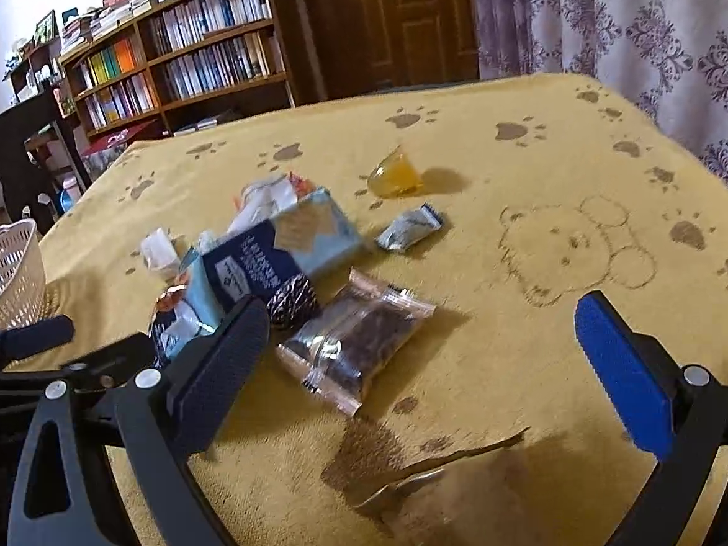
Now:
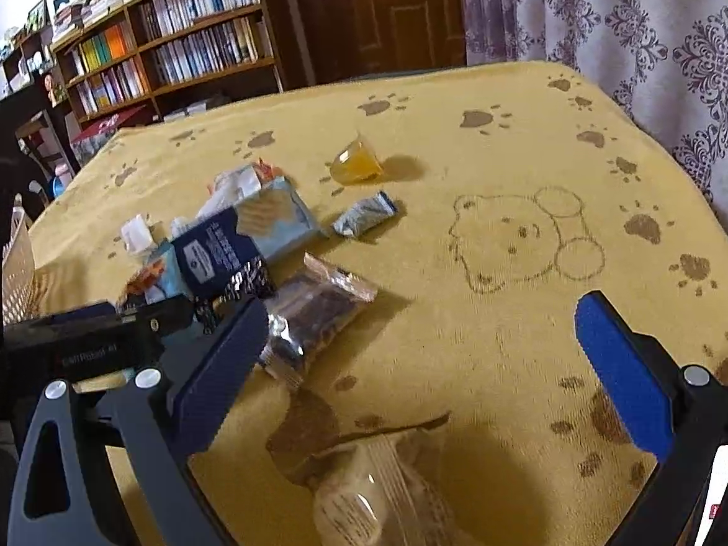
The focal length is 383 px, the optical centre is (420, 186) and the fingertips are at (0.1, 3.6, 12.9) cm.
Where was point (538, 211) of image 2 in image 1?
[585, 221]
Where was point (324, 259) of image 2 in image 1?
[372, 274]
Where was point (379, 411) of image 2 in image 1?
[445, 433]
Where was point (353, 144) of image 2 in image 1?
[392, 156]
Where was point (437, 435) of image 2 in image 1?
[520, 455]
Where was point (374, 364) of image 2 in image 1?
[436, 383]
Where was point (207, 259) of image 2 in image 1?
[242, 276]
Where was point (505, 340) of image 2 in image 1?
[570, 353]
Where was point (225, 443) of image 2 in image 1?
[275, 473]
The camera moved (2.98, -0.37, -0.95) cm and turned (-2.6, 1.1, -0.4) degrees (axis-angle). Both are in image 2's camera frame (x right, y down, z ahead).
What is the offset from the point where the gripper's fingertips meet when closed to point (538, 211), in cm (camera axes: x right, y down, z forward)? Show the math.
Match in image 1: (585, 221)
Lens distortion: too large to triangulate
Depth ≈ 28.2 cm
Right of the camera ≈ 8.9 cm
Down from the camera ≈ 2.0 cm
From the fingertips = (right, down, depth) - fingertips = (8.9, 2.0, 28.2) - (0.1, 3.6, 12.9) = (8.8, -1.6, 15.3) cm
Would closing now pinch that exact spot? no
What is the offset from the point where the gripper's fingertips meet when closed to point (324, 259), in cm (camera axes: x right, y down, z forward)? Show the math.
Match in image 1: (372, 274)
Lens distortion: small
With the camera's turn undone = (372, 274) rotated by (2.6, -1.1, 0.4) degrees = (364, 256)
Disparity in x = 364 - 324 = 40 px
Pixels from centre = 364 - 420 = -56 px
Depth = (focal length · move right - pixels from centre · move ahead) / disparity = (383 · 2.98 - (-56) · (-0.95)) / 40 = (1141.34 - 53.2) / 40 = 1088.14 / 40 = 27.2 cm
Right of the camera ≈ -7.1 cm
Down from the camera ≈ 5.4 cm
From the fingertips = (right, down, depth) - fingertips = (-7.1, 5.4, 27.2) - (0.1, 3.6, 12.9) = (-7.2, 1.8, 14.3) cm
Would closing now pinch that exact spot? no
